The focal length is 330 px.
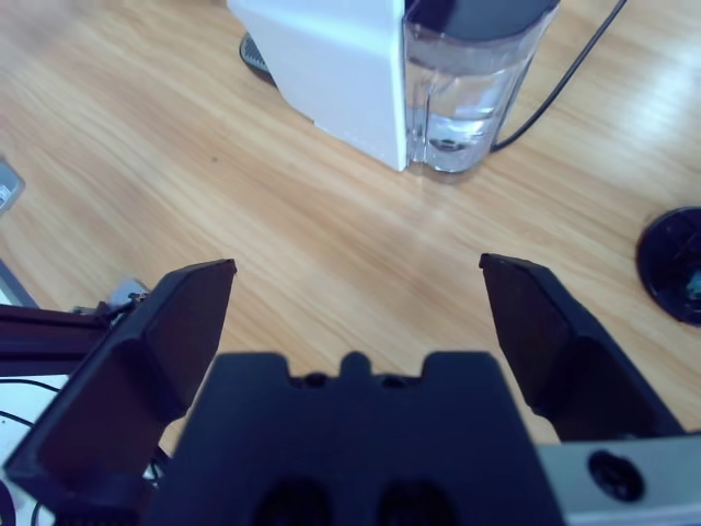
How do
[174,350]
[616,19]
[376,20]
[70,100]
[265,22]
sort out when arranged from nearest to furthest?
[174,350], [376,20], [265,22], [616,19], [70,100]

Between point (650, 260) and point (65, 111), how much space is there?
74.8 cm

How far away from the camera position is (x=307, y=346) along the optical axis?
0.33 meters

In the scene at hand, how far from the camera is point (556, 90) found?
1.106 feet

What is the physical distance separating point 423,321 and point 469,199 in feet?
0.44

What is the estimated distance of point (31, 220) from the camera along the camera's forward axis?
0.43 metres

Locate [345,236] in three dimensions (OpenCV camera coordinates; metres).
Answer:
(-0.014, -0.045, 0.348)

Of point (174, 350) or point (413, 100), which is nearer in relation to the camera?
point (174, 350)

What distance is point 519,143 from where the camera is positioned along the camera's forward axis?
0.34 meters

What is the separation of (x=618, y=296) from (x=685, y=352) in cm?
6.9

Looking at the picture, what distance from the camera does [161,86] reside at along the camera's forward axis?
43.9 centimetres

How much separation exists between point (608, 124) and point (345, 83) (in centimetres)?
26.9

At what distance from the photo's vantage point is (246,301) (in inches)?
13.78

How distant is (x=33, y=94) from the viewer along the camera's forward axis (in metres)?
0.49

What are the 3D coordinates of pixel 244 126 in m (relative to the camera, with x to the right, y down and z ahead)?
(-0.141, -0.187, 0.401)

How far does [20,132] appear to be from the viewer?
473 mm

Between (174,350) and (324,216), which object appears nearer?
(174,350)

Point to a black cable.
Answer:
[565, 77]
